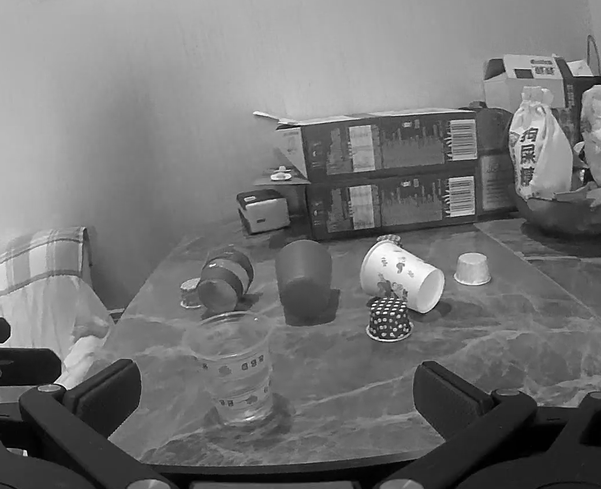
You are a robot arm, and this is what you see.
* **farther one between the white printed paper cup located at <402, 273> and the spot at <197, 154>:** the spot at <197, 154>
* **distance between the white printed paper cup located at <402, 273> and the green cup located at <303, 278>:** 10.7 centimeters
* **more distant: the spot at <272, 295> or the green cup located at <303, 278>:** the spot at <272, 295>
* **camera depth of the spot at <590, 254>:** 53.0 centimeters
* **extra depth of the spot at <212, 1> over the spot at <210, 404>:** 48.1 centimeters
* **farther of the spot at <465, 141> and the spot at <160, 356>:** the spot at <465, 141>
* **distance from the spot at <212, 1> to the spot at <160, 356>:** 77.5 centimeters
